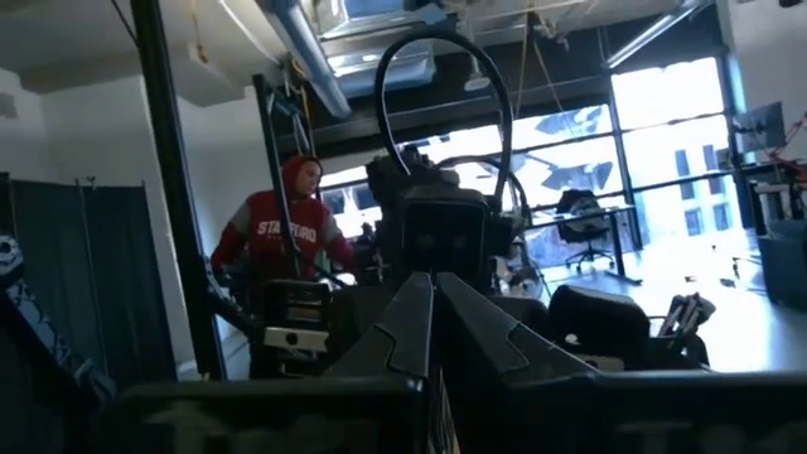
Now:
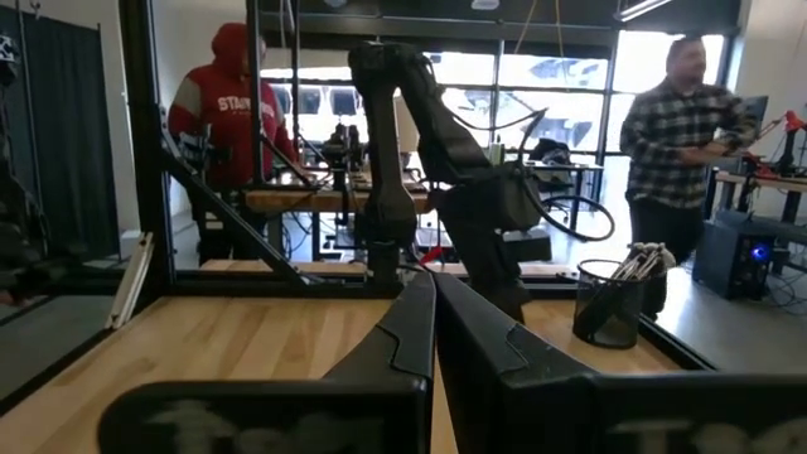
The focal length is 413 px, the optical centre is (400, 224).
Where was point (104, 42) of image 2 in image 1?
[148, 194]
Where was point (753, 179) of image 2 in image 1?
[797, 184]
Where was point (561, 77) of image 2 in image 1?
[568, 129]
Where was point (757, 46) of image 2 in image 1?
[752, 58]
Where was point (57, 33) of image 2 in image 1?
[110, 195]
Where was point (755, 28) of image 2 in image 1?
[744, 41]
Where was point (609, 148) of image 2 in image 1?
[635, 184]
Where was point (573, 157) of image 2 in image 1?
[601, 201]
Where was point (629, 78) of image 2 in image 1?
[634, 115]
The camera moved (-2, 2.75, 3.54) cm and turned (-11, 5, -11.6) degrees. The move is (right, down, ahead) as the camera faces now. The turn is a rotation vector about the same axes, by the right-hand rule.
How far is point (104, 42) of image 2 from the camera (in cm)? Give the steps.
In image 1: (148, 194)
Lens distortion: small
With the camera's turn undone = (148, 194) rotated by (11, -5, 11.6) degrees = (103, 48)
Shift in y = 48 - 42 = 6 px, too small to triangulate
Depth: about 310.3 cm
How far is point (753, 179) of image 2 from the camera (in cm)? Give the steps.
In image 1: (797, 184)
Lens distortion: small
With the camera's turn undone = (797, 184) rotated by (11, -5, 11.6) degrees = (747, 182)
Shift in x = 747 - 753 = -6 px, too small to triangulate
Depth: about 302.2 cm
